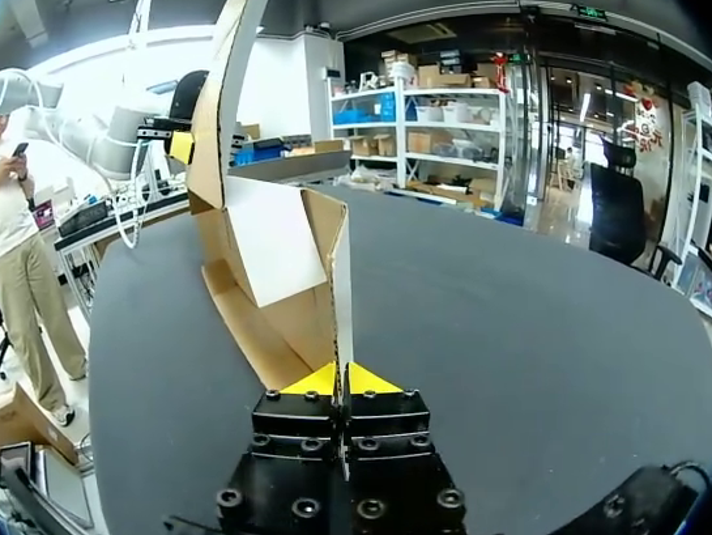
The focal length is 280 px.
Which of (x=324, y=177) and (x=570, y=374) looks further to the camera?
(x=324, y=177)

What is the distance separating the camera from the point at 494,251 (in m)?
0.387

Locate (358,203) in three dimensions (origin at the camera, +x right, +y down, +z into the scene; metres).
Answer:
(0.007, -0.153, 0.647)

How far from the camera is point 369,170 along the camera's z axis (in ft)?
11.229

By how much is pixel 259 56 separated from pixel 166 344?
3.939m

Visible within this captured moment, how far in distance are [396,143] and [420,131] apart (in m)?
0.342

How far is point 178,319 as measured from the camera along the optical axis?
0.822ft

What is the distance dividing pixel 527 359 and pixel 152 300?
420 millimetres

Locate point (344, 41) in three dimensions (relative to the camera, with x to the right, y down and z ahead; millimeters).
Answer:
(-132, -3424, 3128)

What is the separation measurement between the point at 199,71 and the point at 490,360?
0.426 meters

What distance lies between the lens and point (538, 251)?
0.383 m

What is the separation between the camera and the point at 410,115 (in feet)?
8.828

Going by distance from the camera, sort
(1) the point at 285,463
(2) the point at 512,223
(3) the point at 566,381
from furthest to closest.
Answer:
(2) the point at 512,223, (3) the point at 566,381, (1) the point at 285,463

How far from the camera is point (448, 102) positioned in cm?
234.0

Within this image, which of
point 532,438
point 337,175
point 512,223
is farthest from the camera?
point 337,175

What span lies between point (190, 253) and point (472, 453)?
477mm

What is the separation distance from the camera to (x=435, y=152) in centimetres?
261.2

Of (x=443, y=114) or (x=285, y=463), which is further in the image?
(x=443, y=114)

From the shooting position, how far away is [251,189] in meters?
0.122

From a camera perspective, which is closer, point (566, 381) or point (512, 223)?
point (566, 381)

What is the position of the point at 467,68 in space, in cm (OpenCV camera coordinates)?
(107.7, -187.7, 195.3)

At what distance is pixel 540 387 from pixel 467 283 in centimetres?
16.2

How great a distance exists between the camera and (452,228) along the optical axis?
0.479 meters
